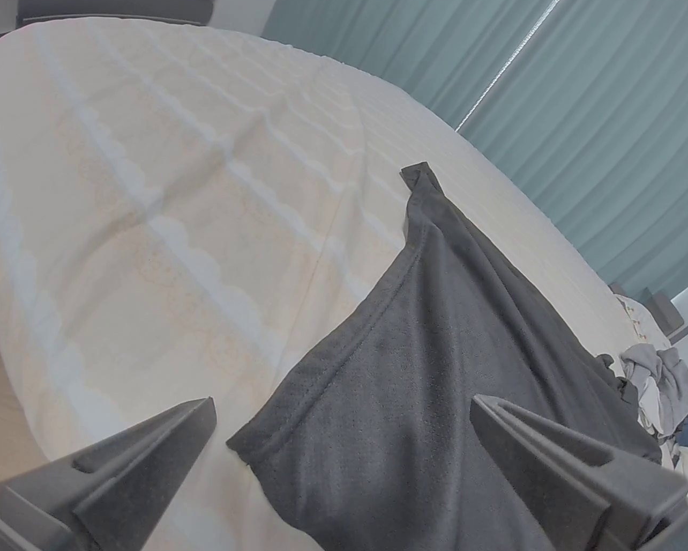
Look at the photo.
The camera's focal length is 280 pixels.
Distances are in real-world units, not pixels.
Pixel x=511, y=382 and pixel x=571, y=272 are 0.677 metres apart.
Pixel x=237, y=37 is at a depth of 0.417 metres.
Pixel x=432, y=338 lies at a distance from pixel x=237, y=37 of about 0.623 metres.
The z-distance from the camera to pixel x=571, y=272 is 0.635 metres.
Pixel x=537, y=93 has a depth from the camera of 1.085 metres.
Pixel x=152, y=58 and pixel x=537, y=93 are 1.642 metres apart.
